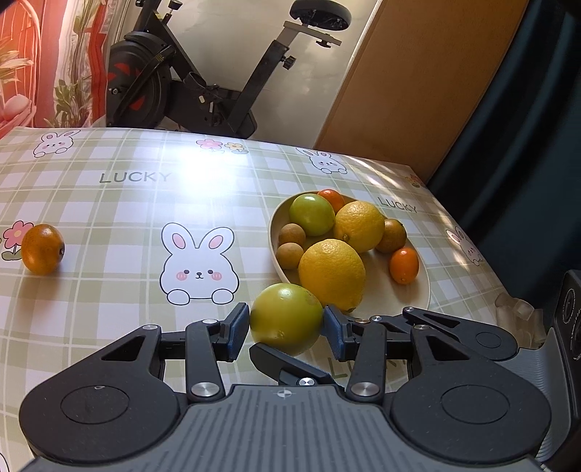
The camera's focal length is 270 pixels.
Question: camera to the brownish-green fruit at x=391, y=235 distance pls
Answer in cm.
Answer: 29.6

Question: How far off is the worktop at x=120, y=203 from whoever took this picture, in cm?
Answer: 24.5

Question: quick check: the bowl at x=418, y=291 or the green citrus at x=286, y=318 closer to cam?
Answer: green citrus

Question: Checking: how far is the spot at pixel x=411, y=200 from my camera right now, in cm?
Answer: 46.8

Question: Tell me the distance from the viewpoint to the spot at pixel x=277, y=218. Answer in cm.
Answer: 27.2

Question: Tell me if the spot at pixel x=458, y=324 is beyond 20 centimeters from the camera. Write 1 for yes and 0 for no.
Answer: 0

